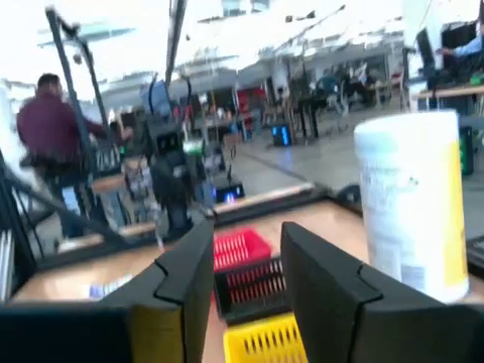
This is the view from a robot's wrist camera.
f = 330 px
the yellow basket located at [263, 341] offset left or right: Right 32 millimeters.
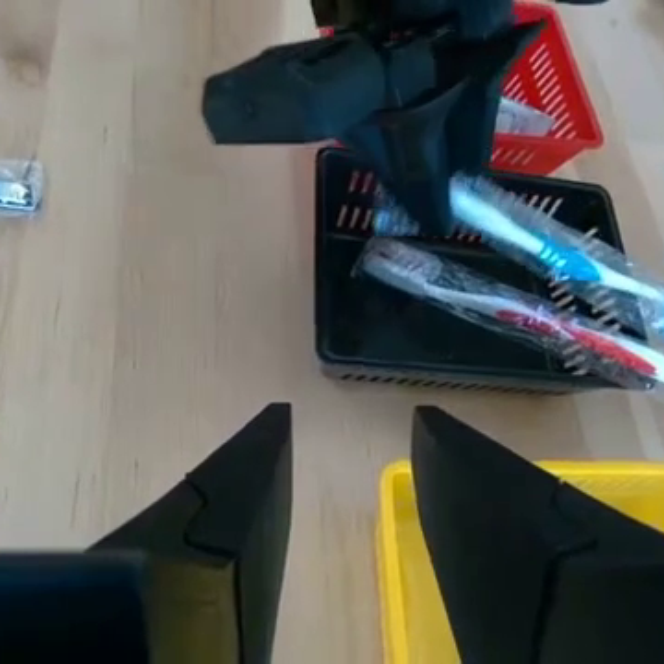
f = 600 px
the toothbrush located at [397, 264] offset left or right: Right 36 millimeters.
